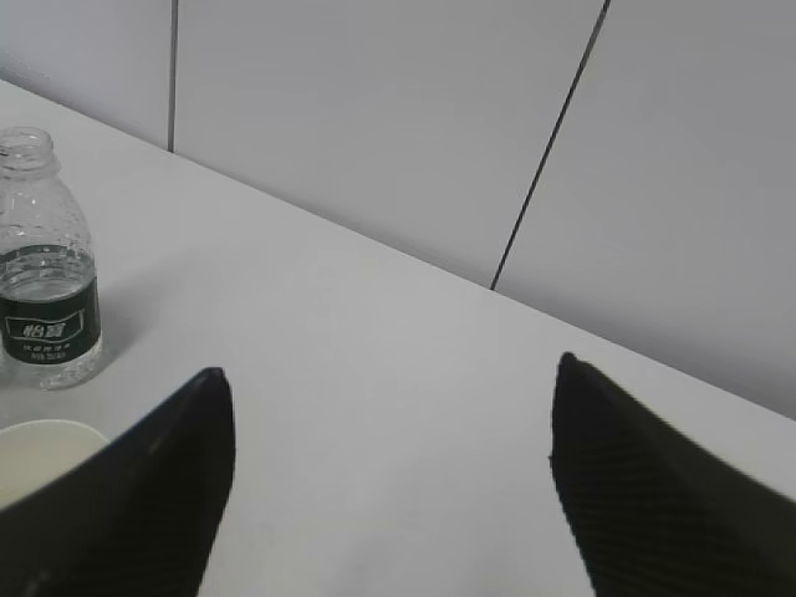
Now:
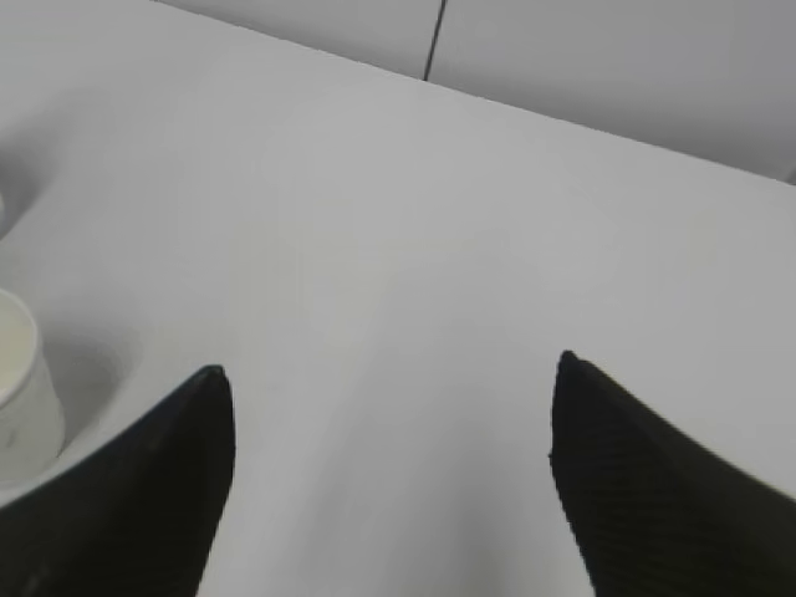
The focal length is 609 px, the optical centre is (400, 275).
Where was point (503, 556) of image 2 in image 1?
out of view
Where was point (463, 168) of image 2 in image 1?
[520, 373]
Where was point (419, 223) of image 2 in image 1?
[474, 421]
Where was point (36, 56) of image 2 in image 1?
[157, 225]
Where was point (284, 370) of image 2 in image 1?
[325, 554]
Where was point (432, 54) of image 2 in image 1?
[501, 266]
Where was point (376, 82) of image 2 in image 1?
[445, 284]
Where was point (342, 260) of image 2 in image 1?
[396, 447]
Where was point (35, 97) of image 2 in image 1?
[149, 258]
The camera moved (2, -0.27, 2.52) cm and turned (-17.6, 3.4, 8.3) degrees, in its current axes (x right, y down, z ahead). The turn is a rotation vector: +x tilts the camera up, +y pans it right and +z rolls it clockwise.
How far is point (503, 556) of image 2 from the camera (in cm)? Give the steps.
In image 1: out of view, so can't triangulate
Depth: about 33.0 cm
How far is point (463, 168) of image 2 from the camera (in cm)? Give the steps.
In image 1: (520, 373)
Lens distortion: small
With the camera's turn undone = (520, 373) rotated by (17.6, -3.4, -8.3) degrees = (482, 169)
Shift in x = 482 - 463 = 19 px
Pixels from centre = 482 - 400 = 82 px
Depth = (focal length * move right - pixels from centre * move ahead) / shift = (609 * 2 - 82 * 2.52) / 19 = (1218 - 206.64) / 19 = 1011.36 / 19 = 53.2 cm
